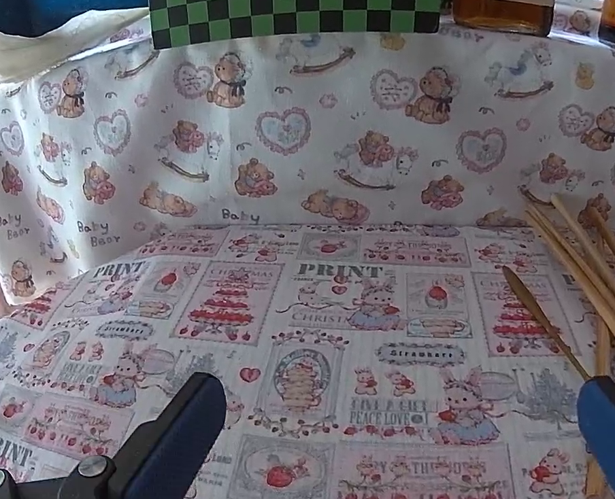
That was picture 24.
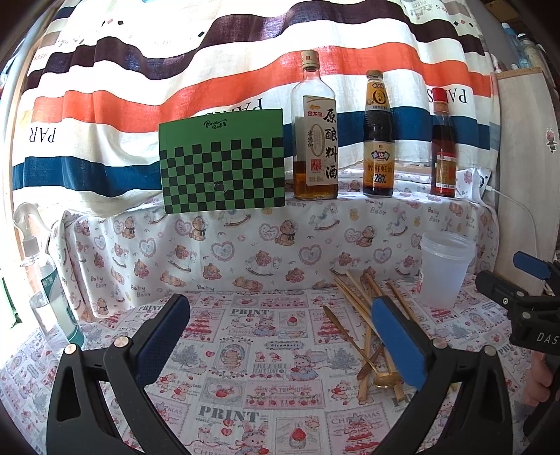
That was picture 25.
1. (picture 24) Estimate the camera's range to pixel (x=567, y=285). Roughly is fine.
About 23 cm
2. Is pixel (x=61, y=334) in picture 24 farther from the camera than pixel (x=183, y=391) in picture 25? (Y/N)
Y
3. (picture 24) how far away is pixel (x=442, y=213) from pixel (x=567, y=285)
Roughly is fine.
About 11 cm
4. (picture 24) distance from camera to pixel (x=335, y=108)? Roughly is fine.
About 26 cm
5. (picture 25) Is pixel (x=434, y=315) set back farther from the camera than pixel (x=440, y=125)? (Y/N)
N
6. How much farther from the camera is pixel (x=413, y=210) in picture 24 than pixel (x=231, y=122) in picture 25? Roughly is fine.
5 cm
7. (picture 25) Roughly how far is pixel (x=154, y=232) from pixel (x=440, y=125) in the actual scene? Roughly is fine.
About 60 cm
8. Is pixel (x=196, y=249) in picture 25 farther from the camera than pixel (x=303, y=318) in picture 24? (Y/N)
Y
